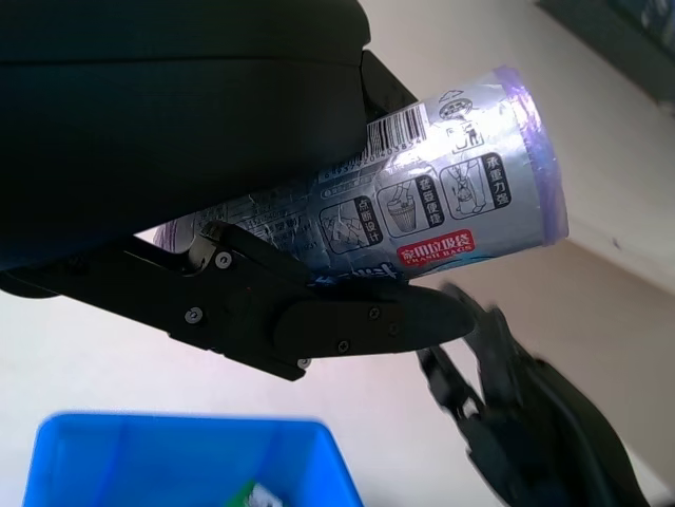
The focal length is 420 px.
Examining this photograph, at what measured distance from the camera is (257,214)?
103mm

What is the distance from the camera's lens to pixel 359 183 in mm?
93

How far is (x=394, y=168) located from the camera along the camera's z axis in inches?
3.57
